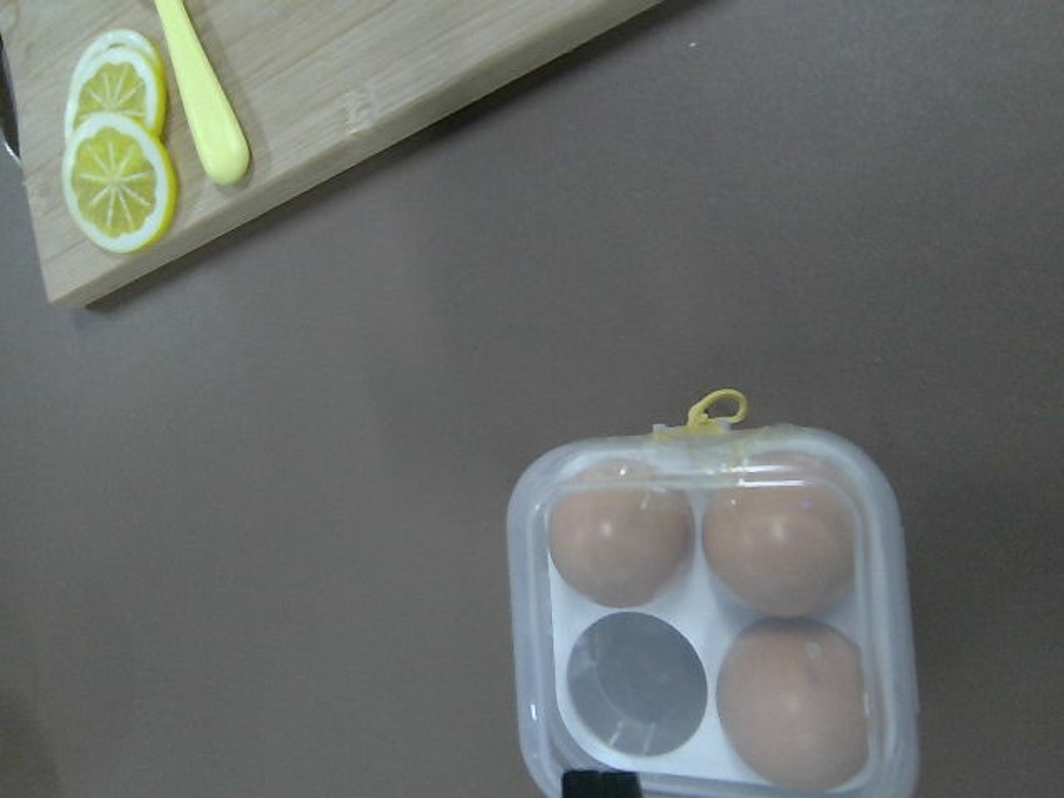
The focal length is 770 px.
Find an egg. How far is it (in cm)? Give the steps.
Pixel: (792, 682)
Edges: (719, 704), (863, 704)
Size in pixels = 863 - 719 = 144 px
Physical size ~ 3.6 cm
Distance from the camera = focal length * physical size / size in pixels = 770 * 3.6 / 144 = 19.2 cm
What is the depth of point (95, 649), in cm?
36.9
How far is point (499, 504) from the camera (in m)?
0.285
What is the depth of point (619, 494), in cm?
21.5
